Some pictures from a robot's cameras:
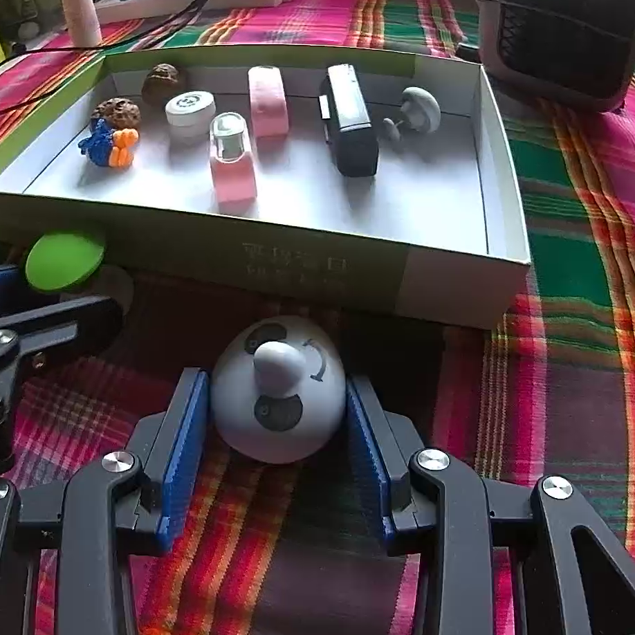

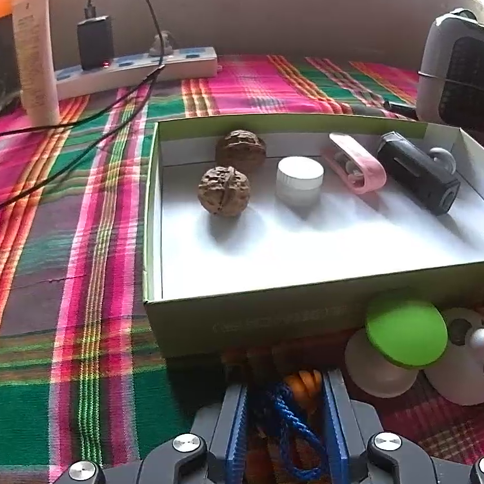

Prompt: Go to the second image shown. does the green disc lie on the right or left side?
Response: right

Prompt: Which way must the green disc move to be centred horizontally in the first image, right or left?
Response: right

